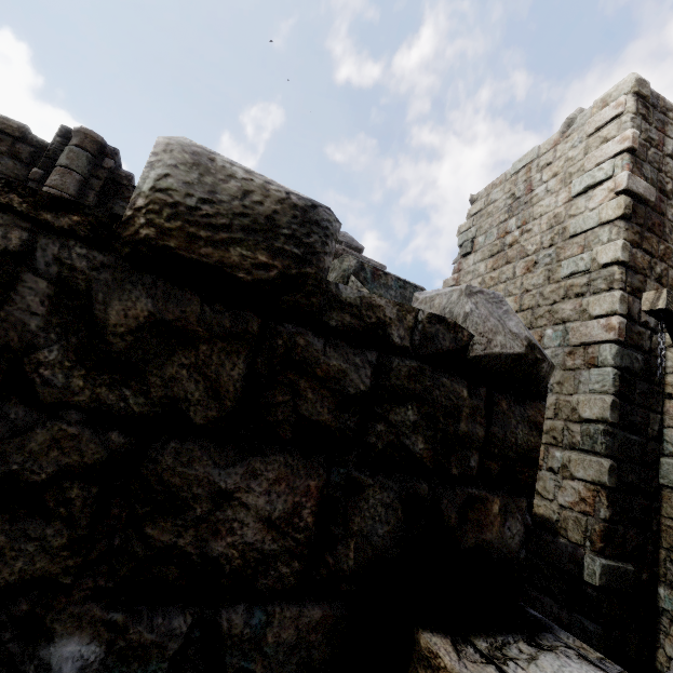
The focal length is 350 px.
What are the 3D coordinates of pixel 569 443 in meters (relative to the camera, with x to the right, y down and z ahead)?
(3.54, 1.62, 5.21)

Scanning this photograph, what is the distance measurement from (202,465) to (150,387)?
0.29m

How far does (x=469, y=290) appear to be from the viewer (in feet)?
5.87

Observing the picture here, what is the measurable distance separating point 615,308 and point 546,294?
1.42 metres

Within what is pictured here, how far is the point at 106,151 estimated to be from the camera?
9.11 meters

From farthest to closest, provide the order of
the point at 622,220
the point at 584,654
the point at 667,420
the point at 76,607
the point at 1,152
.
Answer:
the point at 1,152 > the point at 622,220 > the point at 667,420 > the point at 584,654 > the point at 76,607

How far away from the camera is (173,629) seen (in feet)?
3.36

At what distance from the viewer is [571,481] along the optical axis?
16.4ft

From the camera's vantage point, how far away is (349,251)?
3.73 meters

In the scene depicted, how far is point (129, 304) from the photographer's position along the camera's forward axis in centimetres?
105

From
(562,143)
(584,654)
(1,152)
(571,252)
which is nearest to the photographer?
(584,654)

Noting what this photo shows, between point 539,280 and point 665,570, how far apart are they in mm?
4768

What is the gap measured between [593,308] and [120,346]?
6443mm

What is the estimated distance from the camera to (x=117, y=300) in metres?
1.04

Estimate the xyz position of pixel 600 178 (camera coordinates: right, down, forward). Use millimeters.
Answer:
(4611, -2754, 6010)

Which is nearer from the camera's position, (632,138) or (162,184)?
(162,184)

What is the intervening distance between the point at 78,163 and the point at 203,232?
10.3m

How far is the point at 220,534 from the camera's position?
110cm

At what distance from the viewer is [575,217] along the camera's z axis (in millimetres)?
6351

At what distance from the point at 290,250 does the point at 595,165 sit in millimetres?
7499

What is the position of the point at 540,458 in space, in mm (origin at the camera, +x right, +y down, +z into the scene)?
(3321, 1986, 5586)

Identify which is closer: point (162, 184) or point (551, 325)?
point (162, 184)
